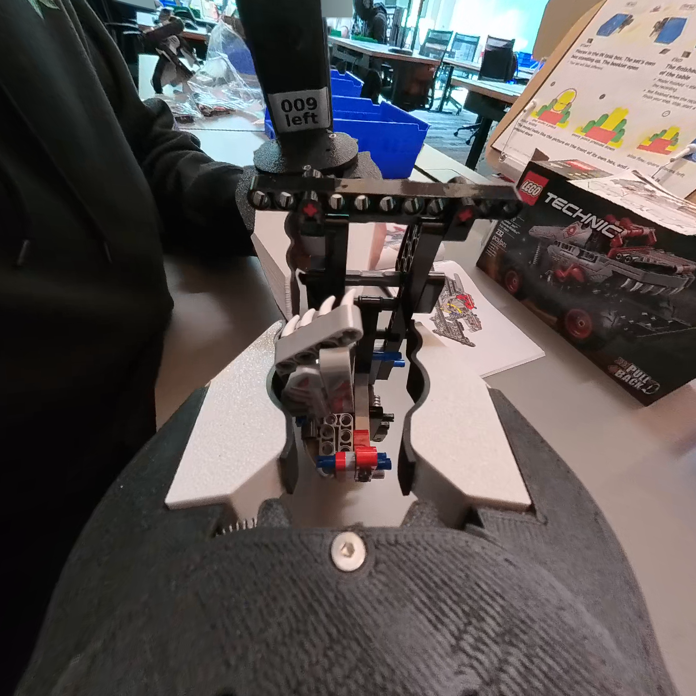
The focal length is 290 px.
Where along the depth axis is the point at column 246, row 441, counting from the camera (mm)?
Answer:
73 mm
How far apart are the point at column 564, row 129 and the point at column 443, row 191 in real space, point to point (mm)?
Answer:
520 mm
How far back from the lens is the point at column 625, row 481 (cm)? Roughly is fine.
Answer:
24 cm
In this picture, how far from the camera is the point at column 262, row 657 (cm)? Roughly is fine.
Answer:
4 cm
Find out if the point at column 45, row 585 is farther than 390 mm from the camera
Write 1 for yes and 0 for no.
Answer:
0
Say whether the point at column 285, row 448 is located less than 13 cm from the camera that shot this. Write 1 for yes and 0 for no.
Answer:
1
